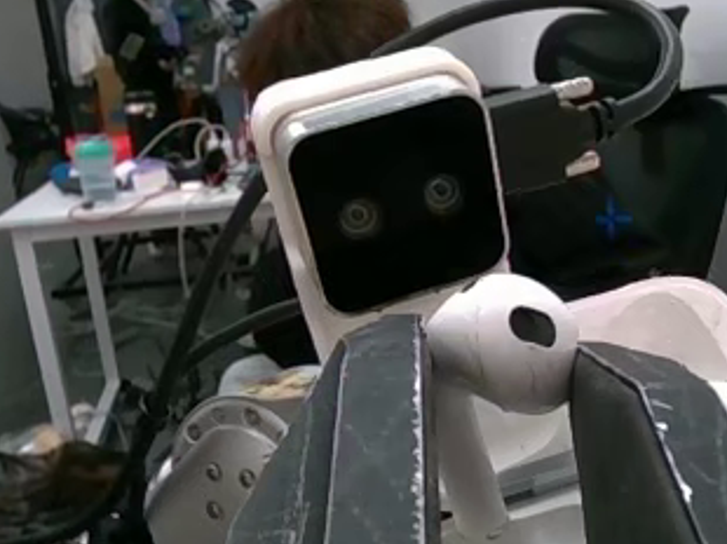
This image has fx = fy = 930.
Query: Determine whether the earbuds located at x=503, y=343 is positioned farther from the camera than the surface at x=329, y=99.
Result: no
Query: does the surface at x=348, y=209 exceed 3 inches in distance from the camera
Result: yes
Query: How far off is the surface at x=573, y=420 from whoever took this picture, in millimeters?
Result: 95 millimeters
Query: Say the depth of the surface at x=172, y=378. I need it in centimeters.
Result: 26 centimeters
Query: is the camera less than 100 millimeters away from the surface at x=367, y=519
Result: yes
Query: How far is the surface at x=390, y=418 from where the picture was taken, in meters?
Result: 0.07 meters
